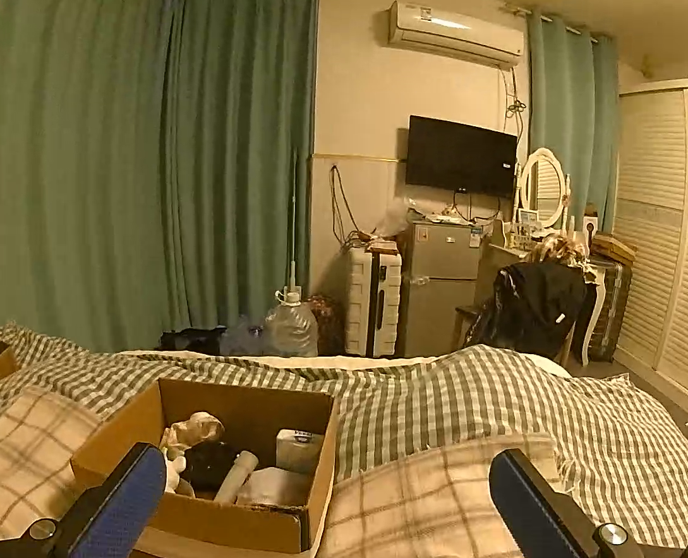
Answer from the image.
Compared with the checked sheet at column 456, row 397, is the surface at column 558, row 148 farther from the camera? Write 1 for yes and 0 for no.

1

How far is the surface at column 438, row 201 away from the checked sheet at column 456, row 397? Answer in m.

2.08 m.

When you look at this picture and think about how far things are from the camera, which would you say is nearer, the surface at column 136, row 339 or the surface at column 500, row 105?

The surface at column 136, row 339.

